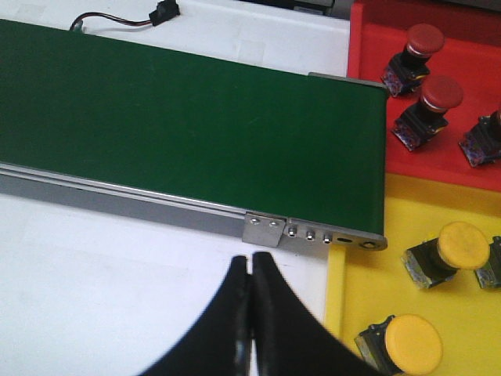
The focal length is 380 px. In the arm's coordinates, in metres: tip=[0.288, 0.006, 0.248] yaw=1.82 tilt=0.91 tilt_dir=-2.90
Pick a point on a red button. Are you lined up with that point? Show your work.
Red button: at (425, 38)
Spot straight below the gripper: (256, 366)
Gap right in the picture: about 0.180 m
Gap up in the picture: about 0.283 m
Picture right, in the arm's axes = (cos(yaw), sin(yaw)) = (cos(1.82), sin(1.82)) = (-0.247, 0.969)
Picture up, in the arm's axes = (-sin(yaw), cos(yaw)) = (-0.969, -0.247)
Move = gap right * picture right + gap up * picture up = 0.180 * (-0.247, 0.969) + 0.283 * (-0.969, -0.247) = (-0.319, 0.105) m
New position = tip + move = (0.288, 0.006) + (-0.319, 0.105) = (-0.031, 0.111) m
Length of the move = sqrt((-0.319)^2 + 0.105^2) = 0.336 m
Lined up (within 0.02 m)? 0.336 >= 0.02, so no
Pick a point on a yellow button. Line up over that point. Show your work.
Yellow button: at (463, 246)
Spot straight below the gripper: (256, 366)
Gap right in the picture: about 0.158 m
Gap up in the picture: about 0.069 m
Picture right, in the arm's axes = (cos(yaw), sin(yaw)) = (cos(1.82), sin(1.82)) = (-0.247, 0.969)
Picture up, in the arm's axes = (-sin(yaw), cos(yaw)) = (-0.969, -0.247)
Move = gap right * picture right + gap up * picture up = 0.158 * (-0.247, 0.969) + 0.069 * (-0.969, -0.247) = (-0.106, 0.136) m
New position = tip + move = (0.288, 0.006) + (-0.106, 0.136) = (0.182, 0.142) m
Length of the move = sqrt((-0.106)^2 + 0.136^2) = 0.172 m
Lined up to begin with (within 0.02 m)? 0.172 >= 0.02, so no
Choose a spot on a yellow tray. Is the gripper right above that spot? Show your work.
Yellow tray: at (371, 287)
Spot straight below the gripper: (256, 366)
Gap right in the picture: about 0.105 m
Gap up in the picture: about 0.060 m
Picture right, in the arm's axes = (cos(yaw), sin(yaw)) = (cos(1.82), sin(1.82)) = (-0.247, 0.969)
Picture up, in the arm's axes = (-sin(yaw), cos(yaw)) = (-0.969, -0.247)
Move = gap right * picture right + gap up * picture up = 0.105 * (-0.247, 0.969) + 0.060 * (-0.969, -0.247) = (-0.084, 0.087) m
New position = tip + move = (0.288, 0.006) + (-0.084, 0.087) = (0.204, 0.093) m
Length of the move = sqrt((-0.084)^2 + 0.087^2) = 0.121 m
Lined up (within 0.02 m)? 0.121 >= 0.02, so no
